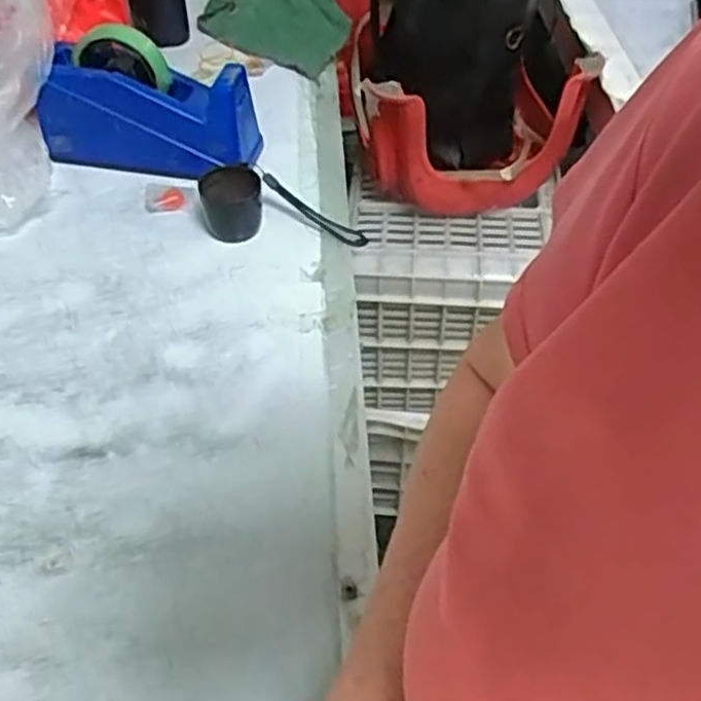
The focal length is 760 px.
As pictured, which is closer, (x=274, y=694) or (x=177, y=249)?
(x=274, y=694)

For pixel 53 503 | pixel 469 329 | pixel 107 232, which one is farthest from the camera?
pixel 469 329

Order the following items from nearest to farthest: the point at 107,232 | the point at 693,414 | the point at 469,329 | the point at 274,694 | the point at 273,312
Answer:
the point at 693,414
the point at 274,694
the point at 273,312
the point at 107,232
the point at 469,329

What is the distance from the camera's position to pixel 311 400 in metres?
0.56

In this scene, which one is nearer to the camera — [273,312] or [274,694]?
[274,694]

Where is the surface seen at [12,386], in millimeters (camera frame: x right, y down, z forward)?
(-249, 26, 567)

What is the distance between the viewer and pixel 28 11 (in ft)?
2.12

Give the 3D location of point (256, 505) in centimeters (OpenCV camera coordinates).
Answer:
(-6.2, 10.1, 50.7)

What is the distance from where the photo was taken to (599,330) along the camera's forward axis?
0.737 feet

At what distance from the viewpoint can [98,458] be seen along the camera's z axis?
1.736 feet

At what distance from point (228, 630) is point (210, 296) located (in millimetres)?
279

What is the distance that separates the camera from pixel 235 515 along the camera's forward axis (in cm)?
50.1

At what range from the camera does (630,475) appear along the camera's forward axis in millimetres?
215

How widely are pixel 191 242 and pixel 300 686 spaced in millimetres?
389

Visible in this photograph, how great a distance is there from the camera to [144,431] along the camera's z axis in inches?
21.36

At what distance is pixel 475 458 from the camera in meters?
0.27

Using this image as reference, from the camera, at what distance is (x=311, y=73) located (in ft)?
2.80

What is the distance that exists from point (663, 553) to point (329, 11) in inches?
34.71

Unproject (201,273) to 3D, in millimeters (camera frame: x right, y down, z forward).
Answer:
(-127, -66, 652)

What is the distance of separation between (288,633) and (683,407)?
31.5 cm

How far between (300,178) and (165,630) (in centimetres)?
44.5

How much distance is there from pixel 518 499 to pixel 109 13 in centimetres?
79.6

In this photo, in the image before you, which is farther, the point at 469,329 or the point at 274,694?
the point at 469,329
